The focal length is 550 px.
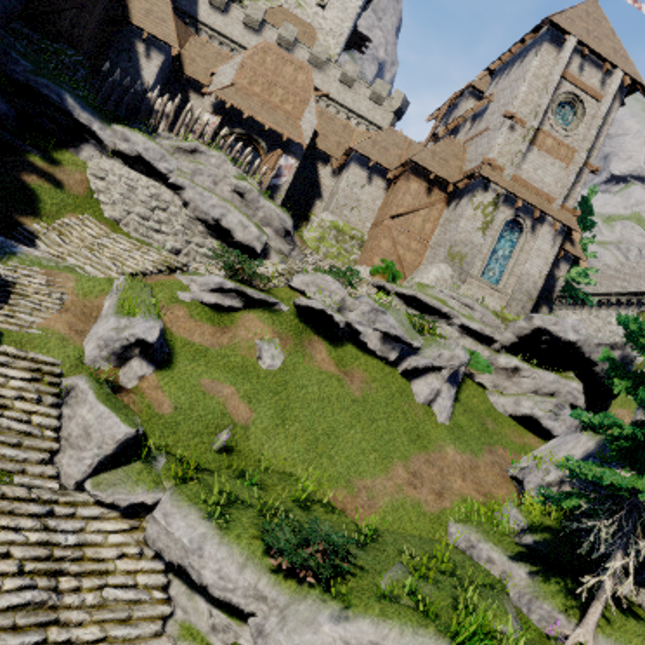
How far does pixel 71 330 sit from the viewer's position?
15.6 meters

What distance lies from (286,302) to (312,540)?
445 inches

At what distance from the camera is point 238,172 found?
2634 cm

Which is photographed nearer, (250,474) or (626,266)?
(250,474)

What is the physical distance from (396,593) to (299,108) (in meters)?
30.1

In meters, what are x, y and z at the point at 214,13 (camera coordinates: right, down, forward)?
(-8.77, -24.97, 47.34)

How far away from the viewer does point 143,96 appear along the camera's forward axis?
26.8 meters

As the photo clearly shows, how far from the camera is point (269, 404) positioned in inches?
676

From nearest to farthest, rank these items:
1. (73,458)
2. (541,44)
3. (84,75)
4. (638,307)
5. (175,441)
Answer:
(73,458)
(175,441)
(84,75)
(541,44)
(638,307)

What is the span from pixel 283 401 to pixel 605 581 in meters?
10.0

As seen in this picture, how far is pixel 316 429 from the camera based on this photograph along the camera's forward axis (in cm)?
1747

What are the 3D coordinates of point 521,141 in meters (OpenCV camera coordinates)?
(10.76, -9.68, 30.61)

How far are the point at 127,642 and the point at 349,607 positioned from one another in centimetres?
434

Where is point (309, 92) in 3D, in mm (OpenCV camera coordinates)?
(-752, -13648, 34451)

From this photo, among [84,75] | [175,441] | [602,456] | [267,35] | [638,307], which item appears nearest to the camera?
[175,441]

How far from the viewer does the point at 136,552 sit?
11.6m

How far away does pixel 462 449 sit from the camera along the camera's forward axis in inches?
787

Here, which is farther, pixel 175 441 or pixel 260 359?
pixel 260 359

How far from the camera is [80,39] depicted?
2892 centimetres

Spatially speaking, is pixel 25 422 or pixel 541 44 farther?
pixel 541 44

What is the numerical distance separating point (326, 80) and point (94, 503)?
148 ft

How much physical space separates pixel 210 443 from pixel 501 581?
27.4 feet

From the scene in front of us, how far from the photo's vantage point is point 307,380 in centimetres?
1887
